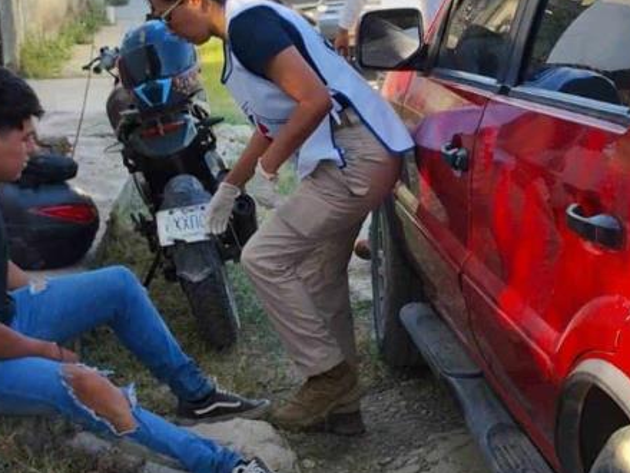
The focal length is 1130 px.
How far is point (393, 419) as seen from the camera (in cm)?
416

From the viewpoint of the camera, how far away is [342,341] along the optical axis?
4035mm

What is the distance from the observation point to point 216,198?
3.81m

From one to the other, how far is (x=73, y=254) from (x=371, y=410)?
1.58 meters

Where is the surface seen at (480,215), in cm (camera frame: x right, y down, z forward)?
(44, -6, 304)

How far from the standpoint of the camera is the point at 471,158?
3099mm

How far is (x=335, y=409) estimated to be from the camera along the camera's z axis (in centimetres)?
390

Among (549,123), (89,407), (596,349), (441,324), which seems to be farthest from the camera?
(441,324)

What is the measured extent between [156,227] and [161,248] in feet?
0.30

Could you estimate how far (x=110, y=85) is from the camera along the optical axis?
10107 millimetres

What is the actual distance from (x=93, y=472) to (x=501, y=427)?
3.89ft

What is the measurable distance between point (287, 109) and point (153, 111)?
53.4 inches

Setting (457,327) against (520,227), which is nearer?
(520,227)

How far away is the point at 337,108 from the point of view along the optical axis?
3.59 m

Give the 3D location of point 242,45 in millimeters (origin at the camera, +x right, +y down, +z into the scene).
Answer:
(-218, -575, 3408)

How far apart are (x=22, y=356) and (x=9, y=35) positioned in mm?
7835

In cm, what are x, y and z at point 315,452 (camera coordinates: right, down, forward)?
(0, 74, 388)

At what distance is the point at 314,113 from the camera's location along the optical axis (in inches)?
133

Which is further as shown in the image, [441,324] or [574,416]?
[441,324]

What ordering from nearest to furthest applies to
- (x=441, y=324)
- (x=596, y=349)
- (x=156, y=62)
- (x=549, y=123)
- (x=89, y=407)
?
(x=596, y=349)
(x=549, y=123)
(x=89, y=407)
(x=441, y=324)
(x=156, y=62)

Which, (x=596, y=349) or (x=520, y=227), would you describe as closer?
(x=596, y=349)

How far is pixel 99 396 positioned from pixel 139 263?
2.54 metres

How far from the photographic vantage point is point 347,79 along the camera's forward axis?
3.64 metres
